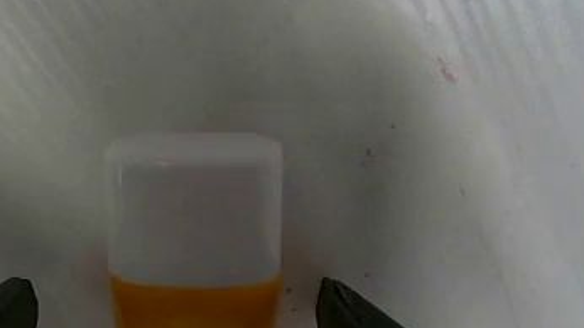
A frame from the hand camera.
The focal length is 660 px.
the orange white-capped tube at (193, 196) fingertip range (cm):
3
